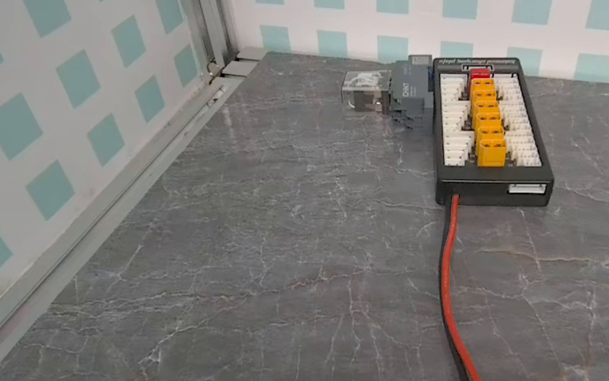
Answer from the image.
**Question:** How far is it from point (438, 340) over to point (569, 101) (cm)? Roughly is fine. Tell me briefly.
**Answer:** The straight-line distance between point (438, 340) and point (569, 101) is 22 centimeters.

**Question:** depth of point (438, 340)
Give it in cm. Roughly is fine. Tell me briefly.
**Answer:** From the lens, point (438, 340) is about 22 centimeters away.

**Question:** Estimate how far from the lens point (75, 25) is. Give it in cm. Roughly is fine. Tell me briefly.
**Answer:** From the viewpoint of this photo, point (75, 25) is 39 centimeters away.

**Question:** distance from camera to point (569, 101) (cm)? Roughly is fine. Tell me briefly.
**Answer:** In this image, the depth of point (569, 101) is roughly 34 centimeters.

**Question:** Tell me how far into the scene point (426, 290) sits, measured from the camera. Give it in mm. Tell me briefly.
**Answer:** Point (426, 290) is at a depth of 241 millimeters.

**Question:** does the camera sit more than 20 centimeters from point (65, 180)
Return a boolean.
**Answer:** True

